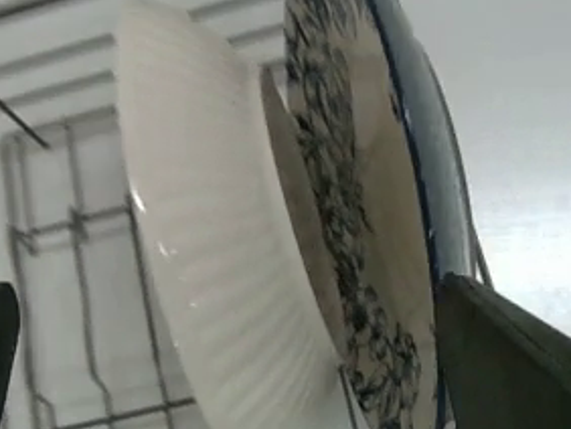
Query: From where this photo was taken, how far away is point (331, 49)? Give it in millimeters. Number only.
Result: 357
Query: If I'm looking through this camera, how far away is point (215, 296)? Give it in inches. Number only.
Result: 9.3
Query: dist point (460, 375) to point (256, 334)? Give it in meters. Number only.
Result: 0.117
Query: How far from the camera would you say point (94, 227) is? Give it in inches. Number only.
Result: 17.9
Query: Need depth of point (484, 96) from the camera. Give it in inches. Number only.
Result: 17.6
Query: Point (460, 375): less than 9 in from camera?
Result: yes
